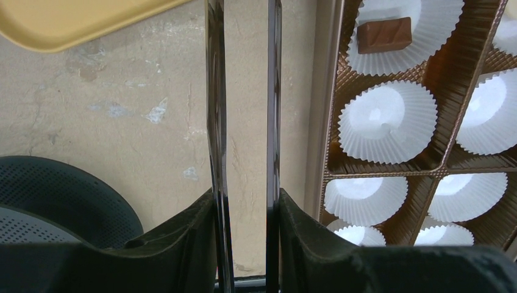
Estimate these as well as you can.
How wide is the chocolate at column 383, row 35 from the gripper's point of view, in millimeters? The chocolate at column 383, row 35: about 22 mm.
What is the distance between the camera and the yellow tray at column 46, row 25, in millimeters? Around 186 mm.
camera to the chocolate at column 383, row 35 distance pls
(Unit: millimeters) 186 mm or so.
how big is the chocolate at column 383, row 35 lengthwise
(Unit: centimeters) I'd say 3.7 cm.
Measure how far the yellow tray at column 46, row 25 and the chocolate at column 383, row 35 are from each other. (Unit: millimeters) Roughly 241 mm.
